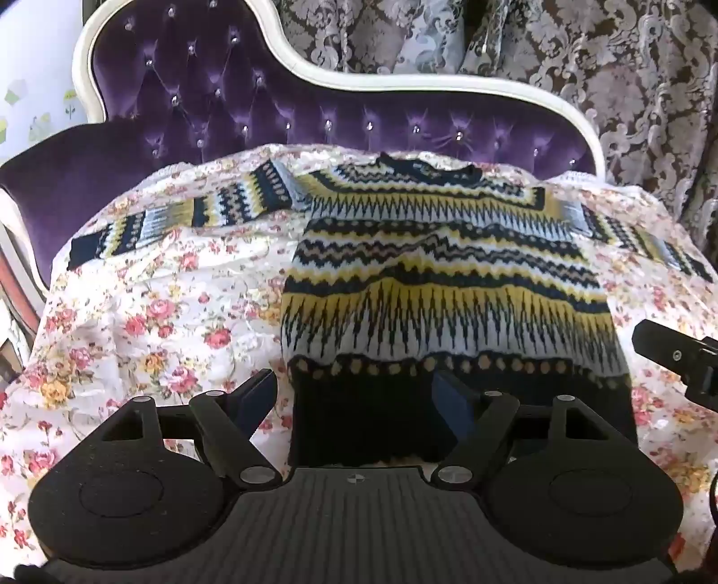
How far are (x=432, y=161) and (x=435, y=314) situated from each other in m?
0.40

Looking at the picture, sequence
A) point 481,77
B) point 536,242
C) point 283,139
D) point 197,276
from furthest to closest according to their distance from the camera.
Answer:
1. point 283,139
2. point 481,77
3. point 536,242
4. point 197,276

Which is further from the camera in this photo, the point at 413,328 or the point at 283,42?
the point at 283,42

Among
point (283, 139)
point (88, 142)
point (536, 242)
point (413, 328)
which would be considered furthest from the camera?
point (283, 139)

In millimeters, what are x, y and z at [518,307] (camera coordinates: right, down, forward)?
(159, 9, 296)

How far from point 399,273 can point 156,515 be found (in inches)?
11.79

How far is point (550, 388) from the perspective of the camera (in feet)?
0.79

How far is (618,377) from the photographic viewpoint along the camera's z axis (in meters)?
0.25

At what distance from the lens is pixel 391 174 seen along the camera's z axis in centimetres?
51.5

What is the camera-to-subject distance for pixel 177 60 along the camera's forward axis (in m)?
0.49

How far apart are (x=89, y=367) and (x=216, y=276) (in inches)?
6.57

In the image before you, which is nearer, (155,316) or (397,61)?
(155,316)

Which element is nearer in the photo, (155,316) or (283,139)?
(155,316)

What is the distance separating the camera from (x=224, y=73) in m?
0.55

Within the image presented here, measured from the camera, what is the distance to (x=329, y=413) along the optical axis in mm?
229

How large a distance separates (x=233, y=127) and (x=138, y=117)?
8.66 inches

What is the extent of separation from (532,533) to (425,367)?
21.5cm

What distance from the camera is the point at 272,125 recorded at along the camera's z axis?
635mm

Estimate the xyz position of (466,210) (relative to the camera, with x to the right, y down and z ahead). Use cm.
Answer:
(15.2, -11.9, 42.5)

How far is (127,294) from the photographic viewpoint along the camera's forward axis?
0.31 meters

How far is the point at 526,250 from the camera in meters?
0.36

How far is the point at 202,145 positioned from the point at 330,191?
39.1 centimetres

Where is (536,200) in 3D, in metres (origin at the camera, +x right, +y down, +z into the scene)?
(0.306, -0.165, 0.485)
